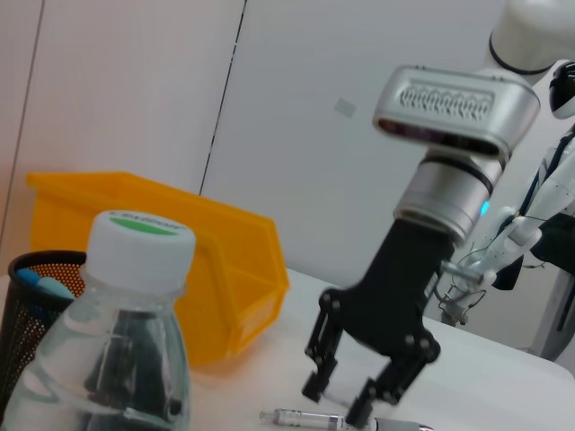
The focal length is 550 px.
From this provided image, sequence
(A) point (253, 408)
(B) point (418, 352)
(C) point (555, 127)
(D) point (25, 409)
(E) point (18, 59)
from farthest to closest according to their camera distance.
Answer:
1. (C) point (555, 127)
2. (E) point (18, 59)
3. (A) point (253, 408)
4. (B) point (418, 352)
5. (D) point (25, 409)

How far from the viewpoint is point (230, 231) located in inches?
21.95

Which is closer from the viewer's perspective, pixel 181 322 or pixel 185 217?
pixel 181 322

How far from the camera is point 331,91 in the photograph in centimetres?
84.3

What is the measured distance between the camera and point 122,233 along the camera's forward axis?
0.528 ft

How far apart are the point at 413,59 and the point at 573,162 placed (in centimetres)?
119.3

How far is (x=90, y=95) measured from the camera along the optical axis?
23.29 inches

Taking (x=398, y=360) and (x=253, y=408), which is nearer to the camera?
(x=398, y=360)

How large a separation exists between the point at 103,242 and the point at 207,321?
0.29m

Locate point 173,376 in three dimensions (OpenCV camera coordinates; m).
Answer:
(-0.035, 0.052, 0.179)

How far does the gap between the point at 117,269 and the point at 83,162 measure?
0.49 metres

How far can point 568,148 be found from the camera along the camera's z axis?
1.84 metres

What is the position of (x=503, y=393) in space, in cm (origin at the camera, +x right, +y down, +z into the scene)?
(23.7, 18.8, 59.0)

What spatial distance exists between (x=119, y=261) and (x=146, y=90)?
567mm

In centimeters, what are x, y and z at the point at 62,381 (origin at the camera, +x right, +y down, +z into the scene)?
(-6.5, 4.9, 16.5)

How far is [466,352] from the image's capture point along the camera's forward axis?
687 millimetres

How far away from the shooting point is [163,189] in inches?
22.66

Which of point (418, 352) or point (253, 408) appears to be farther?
point (253, 408)

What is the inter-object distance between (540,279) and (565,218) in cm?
49.9

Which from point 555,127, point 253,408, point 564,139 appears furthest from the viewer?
point 555,127

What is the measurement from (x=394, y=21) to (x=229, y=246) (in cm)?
45.7

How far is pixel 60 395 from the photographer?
16.3 centimetres

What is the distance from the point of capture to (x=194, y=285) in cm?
43.8
